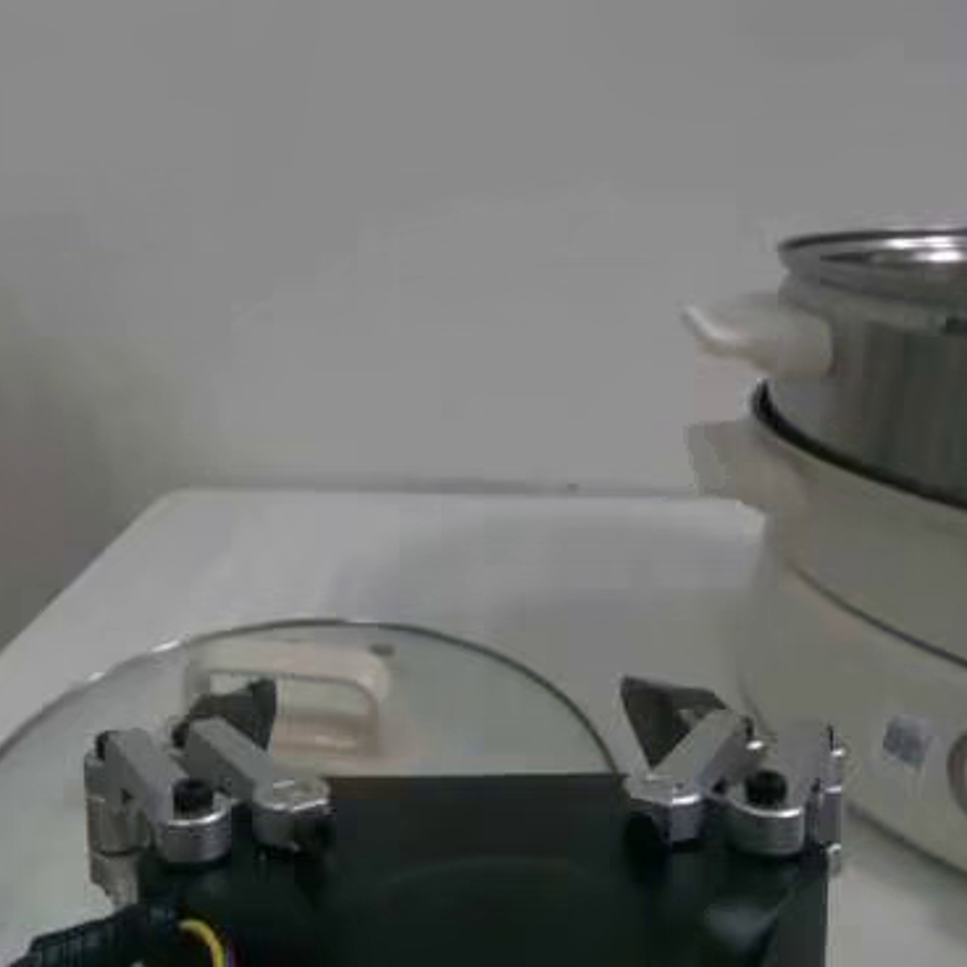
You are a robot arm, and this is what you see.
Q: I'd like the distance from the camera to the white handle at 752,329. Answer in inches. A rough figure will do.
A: The white handle at 752,329 appears at a camera distance of 13 inches.
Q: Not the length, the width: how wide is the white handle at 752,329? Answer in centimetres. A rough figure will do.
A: The white handle at 752,329 has a width of 5 centimetres.
